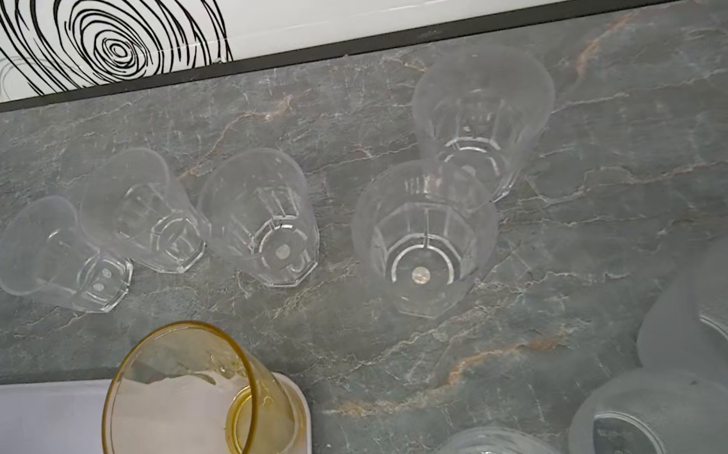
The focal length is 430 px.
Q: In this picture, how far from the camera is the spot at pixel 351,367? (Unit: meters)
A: ~0.330m
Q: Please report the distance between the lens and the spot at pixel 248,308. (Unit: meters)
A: ~0.359m
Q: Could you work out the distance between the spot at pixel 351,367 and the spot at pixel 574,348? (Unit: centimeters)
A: ~15.0cm
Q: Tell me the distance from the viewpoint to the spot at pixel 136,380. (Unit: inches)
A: ~8.1in
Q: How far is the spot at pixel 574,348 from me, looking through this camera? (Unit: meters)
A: ~0.322m
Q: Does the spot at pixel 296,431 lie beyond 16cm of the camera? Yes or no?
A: yes
